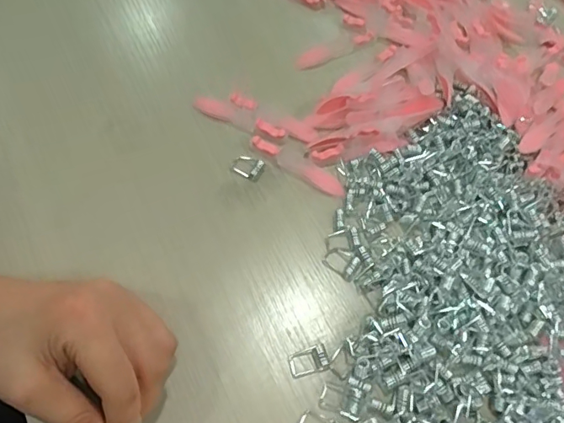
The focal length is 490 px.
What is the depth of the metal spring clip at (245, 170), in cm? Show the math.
Opposite edges: (233, 160), (262, 172)
Physical size ~ 2.3 cm
Size in the image = sqrt((262 - 233)**2 + (172 - 160)**2) = 31 px
Distance from the camera = focal length * physical size / size in the image = 490 * 2.3 / 31 = 36.4 cm
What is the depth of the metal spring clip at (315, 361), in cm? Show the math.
Opposite edges: (289, 369), (327, 355)
Physical size ~ 2.4 cm
Size in the image = sqrt((327 - 289)**2 + (369 - 355)**2) = 40 px
Distance from the camera = focal length * physical size / size in the image = 490 * 2.4 / 40 = 29.4 cm
